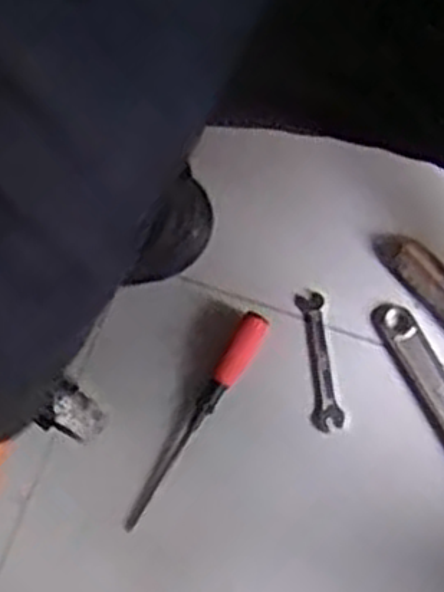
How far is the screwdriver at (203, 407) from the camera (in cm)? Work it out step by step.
Edges: (259, 313), (132, 530)
Real span across the view ≈ 20.9 cm
Apparent span = sqrt((259 - 132)^2 + (530 - 313)^2) = 251 px
Focal length ≈ 1030 px
Depth = focal length * real span / apparent span = 1030 * 20.9 / 251 = 85.8 cm
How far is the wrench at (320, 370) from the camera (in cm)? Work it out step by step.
Edges: (306, 289), (331, 432)
Real span across the view ≈ 12.3 cm
Apparent span = sqrt((331 - 306)^2 + (432 - 289)^2) = 145 px
Depth = focal length * real span / apparent span = 1030 * 12.3 / 145 = 87.4 cm
